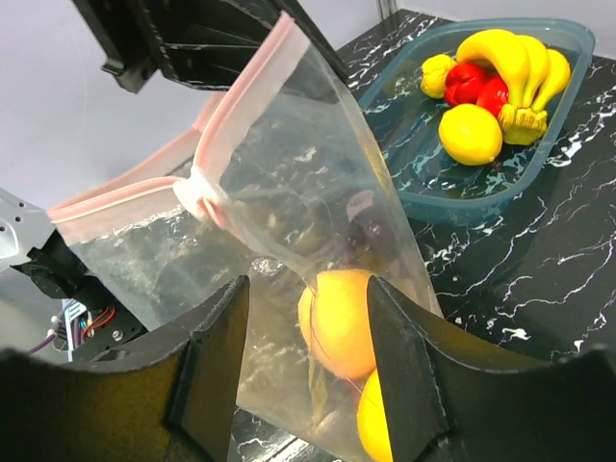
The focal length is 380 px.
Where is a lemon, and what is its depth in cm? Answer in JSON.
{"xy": [469, 130], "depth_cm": 45.2}
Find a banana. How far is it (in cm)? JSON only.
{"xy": [499, 47], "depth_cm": 45.8}
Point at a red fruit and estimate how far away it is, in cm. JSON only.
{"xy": [467, 77], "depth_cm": 51.6}
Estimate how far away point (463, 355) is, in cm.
7.2
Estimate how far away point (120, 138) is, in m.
0.74
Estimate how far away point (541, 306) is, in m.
0.37
